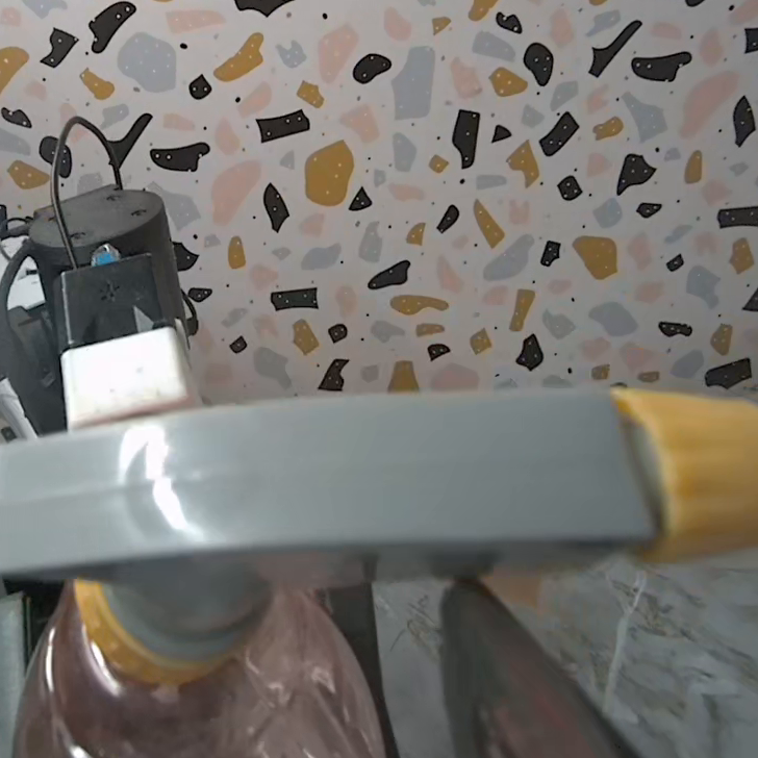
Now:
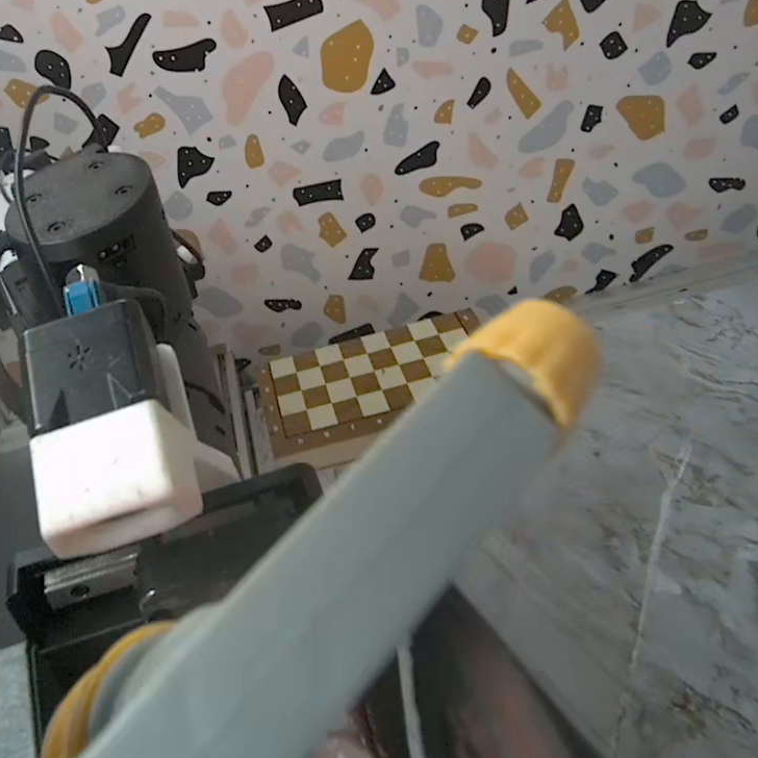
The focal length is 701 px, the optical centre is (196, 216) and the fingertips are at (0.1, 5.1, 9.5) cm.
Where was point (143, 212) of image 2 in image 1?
[155, 231]
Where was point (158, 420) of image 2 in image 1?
[176, 345]
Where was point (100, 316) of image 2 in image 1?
[128, 264]
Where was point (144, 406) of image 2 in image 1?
[165, 331]
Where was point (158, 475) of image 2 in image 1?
[176, 382]
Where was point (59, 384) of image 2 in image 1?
[91, 312]
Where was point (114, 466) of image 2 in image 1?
[136, 374]
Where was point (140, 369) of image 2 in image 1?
[161, 304]
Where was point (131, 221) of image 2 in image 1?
[145, 235]
